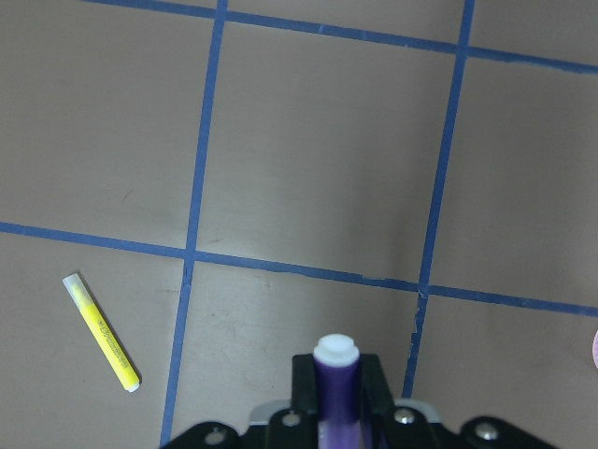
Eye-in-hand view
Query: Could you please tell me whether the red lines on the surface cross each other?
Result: They do cross, but they're blue.
Query: depth from camera for the point at <100, 49>
Result: Maybe 42.8 cm.
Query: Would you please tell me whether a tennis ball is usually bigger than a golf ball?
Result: Yes, a tennis ball is bigger than a golf ball.
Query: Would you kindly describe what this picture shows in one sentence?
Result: A dark gripper holds a purple, white-topped, pen-like object above a grey surface marked with a grid of blue lines, with a yellow stick-like object with white ends lying to the left.
Query: Need depth of the purple pen seen at <337, 375> from the camera.
Result: Its depth is about 13.5 cm.
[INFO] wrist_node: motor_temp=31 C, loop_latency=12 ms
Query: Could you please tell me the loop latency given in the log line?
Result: 12 ms
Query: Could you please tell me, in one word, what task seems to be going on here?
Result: Grasping
